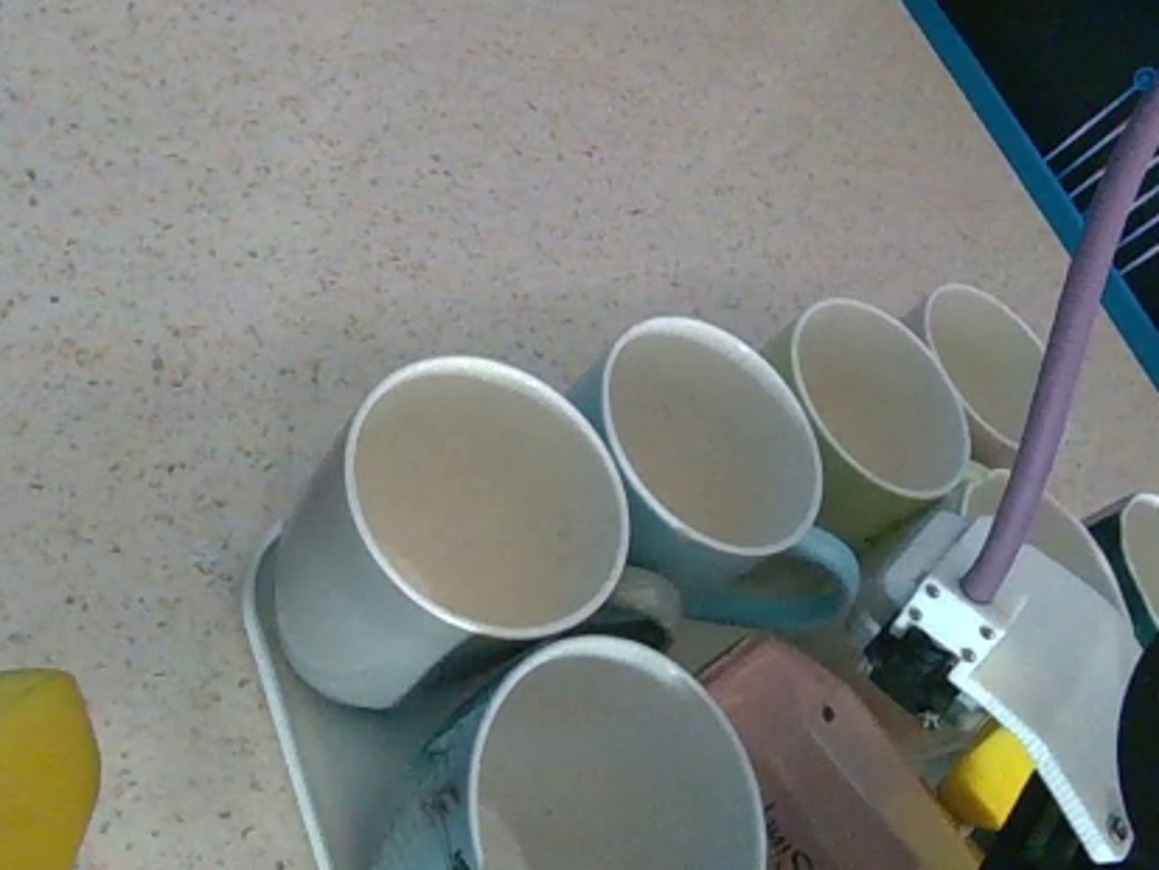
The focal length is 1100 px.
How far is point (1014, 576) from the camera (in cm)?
26.5
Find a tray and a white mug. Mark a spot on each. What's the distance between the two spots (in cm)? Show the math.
Tray: at (349, 756), depth ≈ 32.6 cm
White mug: at (456, 531), depth ≈ 31.7 cm
Offset across the image ≈ 7.7 cm
Depth offset = 32.6 − 31.7 = 0.9 cm
Distance = √(offset across the image² + depth offset²) = √(7.7² + 0.9²) = 7.8 cm
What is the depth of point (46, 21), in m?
0.42
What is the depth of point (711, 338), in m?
0.36
